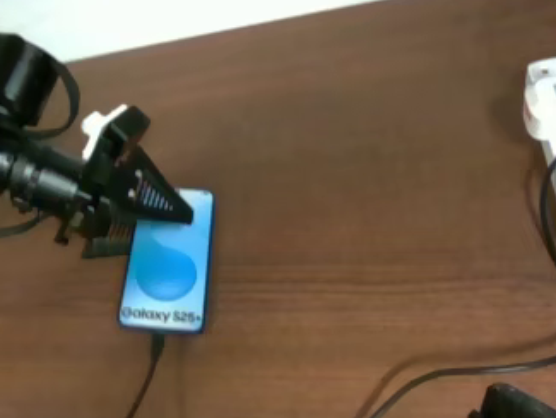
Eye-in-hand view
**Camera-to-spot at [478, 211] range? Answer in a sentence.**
The camera sees the spot at [478, 211] at a depth of 49.6 cm.

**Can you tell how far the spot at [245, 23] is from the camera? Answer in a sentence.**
The range from the camera to the spot at [245, 23] is 74.7 cm.

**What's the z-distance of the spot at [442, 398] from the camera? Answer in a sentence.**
From where the picture was taken, the spot at [442, 398] is about 40.7 cm away.

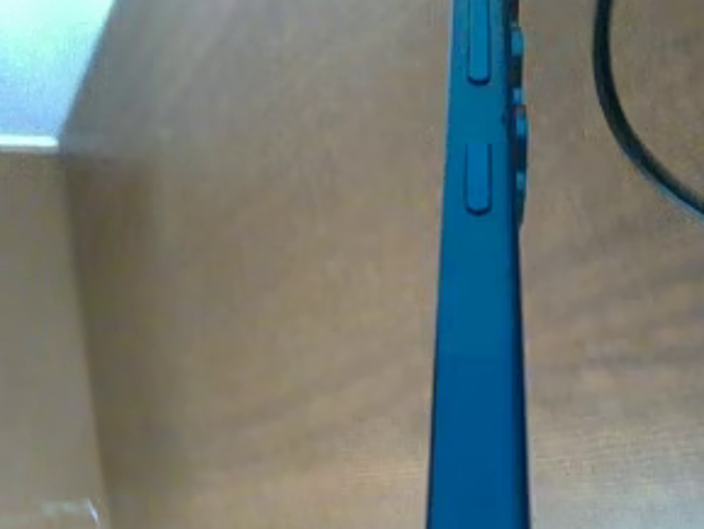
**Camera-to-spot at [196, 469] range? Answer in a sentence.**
The camera sees the spot at [196, 469] at a depth of 63.4 cm.

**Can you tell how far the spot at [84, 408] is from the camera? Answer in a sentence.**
The range from the camera to the spot at [84, 408] is 91.7 cm.

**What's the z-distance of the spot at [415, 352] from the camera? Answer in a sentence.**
From where the picture was taken, the spot at [415, 352] is about 35.0 cm away.

